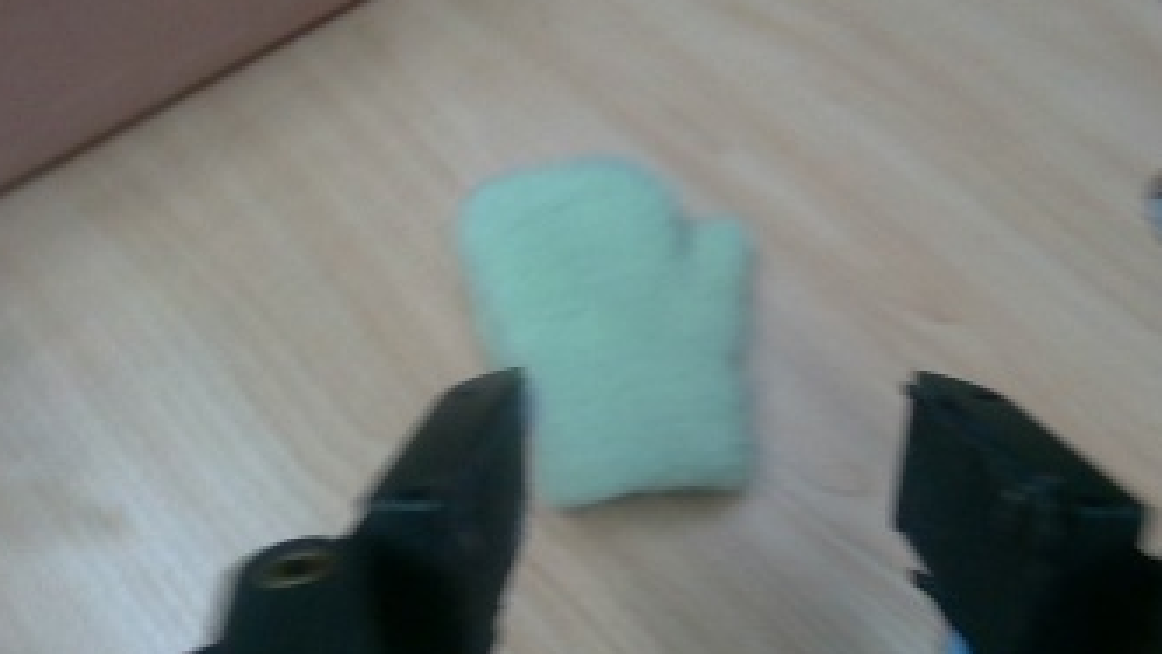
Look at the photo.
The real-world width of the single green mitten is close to 8 centimetres.
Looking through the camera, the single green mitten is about 22 centimetres away.
